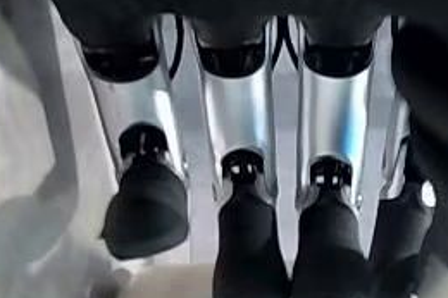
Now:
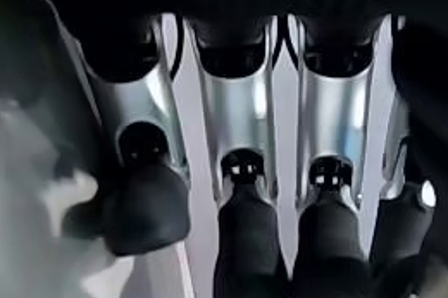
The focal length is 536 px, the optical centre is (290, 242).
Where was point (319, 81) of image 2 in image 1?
on the gripper
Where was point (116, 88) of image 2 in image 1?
on the gripper
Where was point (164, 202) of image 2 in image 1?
on the gripper
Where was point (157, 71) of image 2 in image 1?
on the gripper
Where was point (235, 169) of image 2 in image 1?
on the gripper
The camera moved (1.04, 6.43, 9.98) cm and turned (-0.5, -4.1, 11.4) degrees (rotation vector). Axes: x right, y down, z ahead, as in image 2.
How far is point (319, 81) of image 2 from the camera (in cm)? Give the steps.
Match in image 1: it moves with the camera, so can't triangulate
Depth ≈ 12.3 cm
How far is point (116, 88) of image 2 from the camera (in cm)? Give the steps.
Match in image 1: it moves with the camera, so can't triangulate
Depth ≈ 11.8 cm
